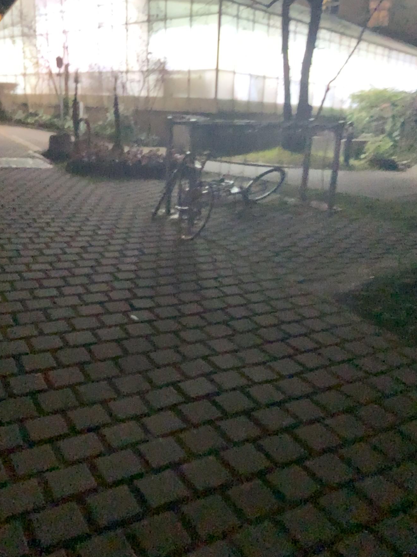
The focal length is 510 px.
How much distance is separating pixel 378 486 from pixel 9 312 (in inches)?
97.3

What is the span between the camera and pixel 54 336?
3.12m

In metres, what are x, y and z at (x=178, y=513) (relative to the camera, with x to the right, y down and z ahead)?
(-0.11, 0.86, 1.85)

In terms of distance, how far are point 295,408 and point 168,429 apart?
2.19 ft

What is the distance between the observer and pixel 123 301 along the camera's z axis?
3764mm

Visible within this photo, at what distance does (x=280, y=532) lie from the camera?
181cm

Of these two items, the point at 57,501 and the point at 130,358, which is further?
the point at 130,358

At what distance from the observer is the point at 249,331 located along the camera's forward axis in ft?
11.3

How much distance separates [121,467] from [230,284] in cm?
240

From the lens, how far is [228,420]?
2.45 m

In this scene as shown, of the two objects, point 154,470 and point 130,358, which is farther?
point 130,358

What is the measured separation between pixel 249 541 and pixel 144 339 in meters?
1.66

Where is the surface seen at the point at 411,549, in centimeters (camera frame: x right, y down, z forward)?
(71, 95, 178)

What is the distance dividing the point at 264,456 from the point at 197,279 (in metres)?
2.29

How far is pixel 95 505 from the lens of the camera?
1856mm

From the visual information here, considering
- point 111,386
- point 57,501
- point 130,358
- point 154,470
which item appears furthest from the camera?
point 130,358

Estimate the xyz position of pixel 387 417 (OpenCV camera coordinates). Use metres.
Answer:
(0.90, 0.70, 2.55)

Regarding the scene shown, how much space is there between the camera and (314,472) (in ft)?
6.98

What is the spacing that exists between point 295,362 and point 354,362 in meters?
0.37

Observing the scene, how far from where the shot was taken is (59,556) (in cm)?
164

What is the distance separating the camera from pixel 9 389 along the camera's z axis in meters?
2.55

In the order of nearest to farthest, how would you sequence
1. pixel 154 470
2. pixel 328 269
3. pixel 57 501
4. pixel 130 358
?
pixel 57 501
pixel 154 470
pixel 130 358
pixel 328 269

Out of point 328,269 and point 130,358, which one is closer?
point 130,358
